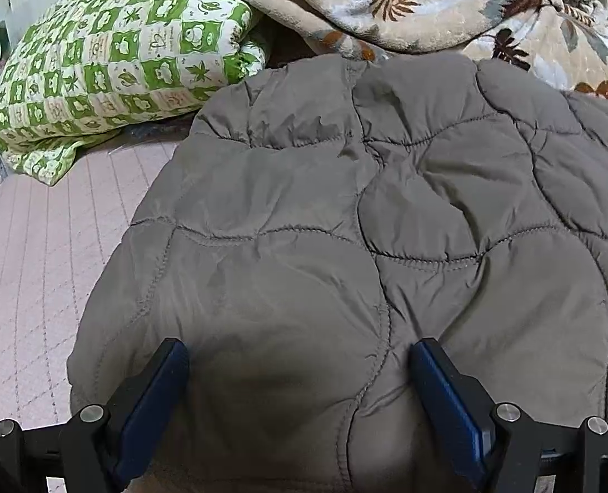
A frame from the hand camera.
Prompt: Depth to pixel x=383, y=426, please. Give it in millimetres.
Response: Approx. 91 mm

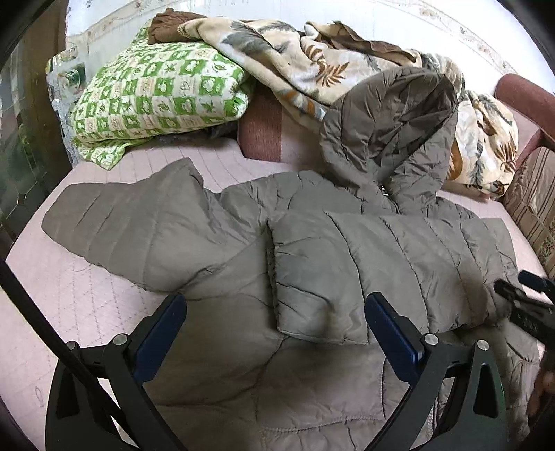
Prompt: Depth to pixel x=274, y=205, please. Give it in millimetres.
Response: Approx. 270 mm

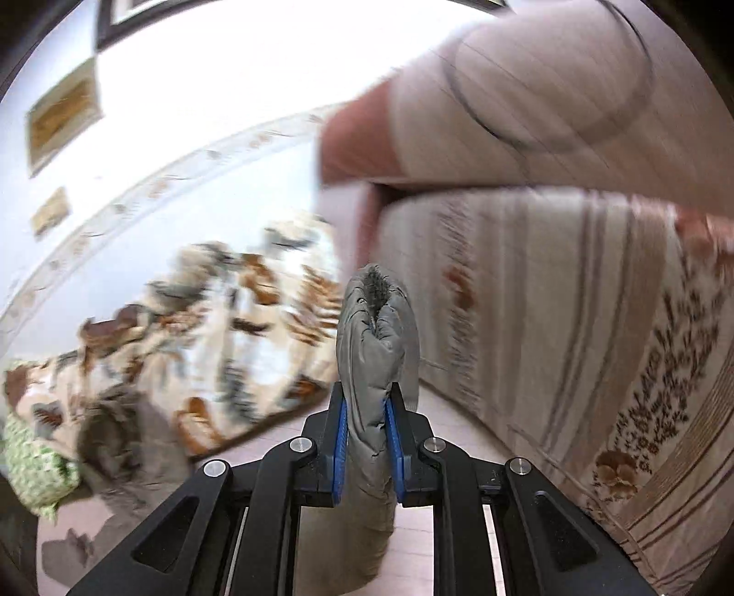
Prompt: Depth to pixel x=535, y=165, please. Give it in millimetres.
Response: Approx. 189 mm

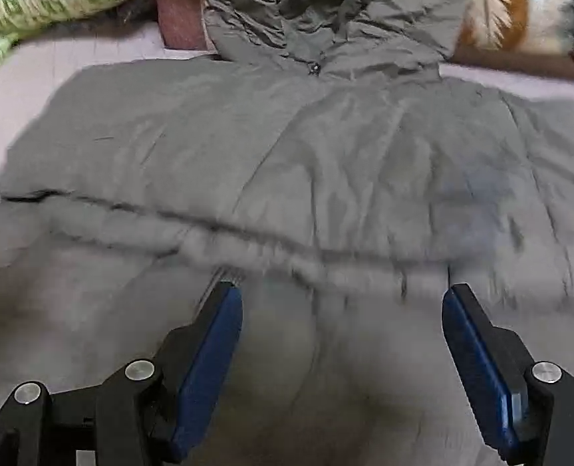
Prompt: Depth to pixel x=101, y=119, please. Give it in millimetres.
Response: Approx. 276 mm

